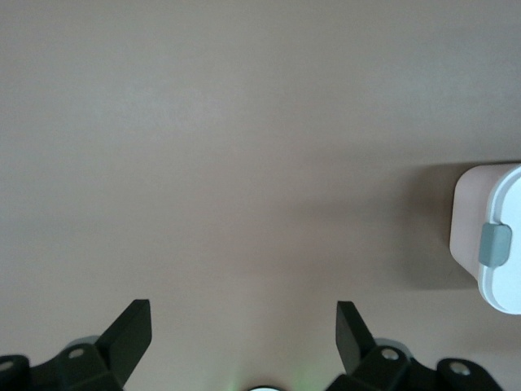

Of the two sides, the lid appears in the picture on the right.
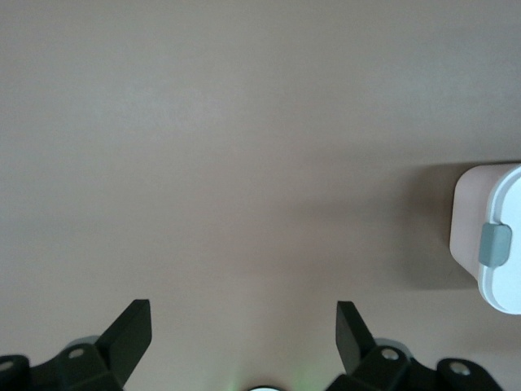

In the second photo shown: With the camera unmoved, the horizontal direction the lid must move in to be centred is left.
